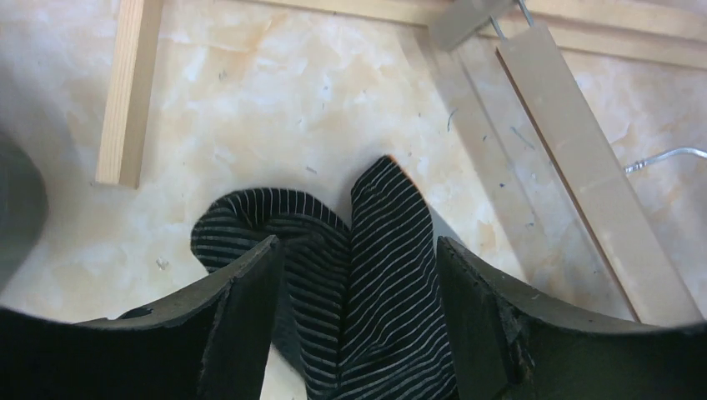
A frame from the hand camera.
Tell me the distance between the camera and the striped fabric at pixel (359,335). Reply in plain English. -> The striped fabric appears at a camera distance of 20.7 centimeters.
